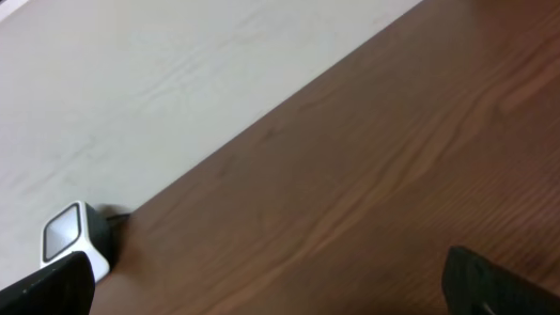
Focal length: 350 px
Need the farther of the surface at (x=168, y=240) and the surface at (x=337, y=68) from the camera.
the surface at (x=337, y=68)
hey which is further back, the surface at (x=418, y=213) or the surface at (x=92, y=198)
the surface at (x=92, y=198)
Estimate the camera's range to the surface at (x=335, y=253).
30.9 cm
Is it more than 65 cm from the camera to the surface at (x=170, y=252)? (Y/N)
N
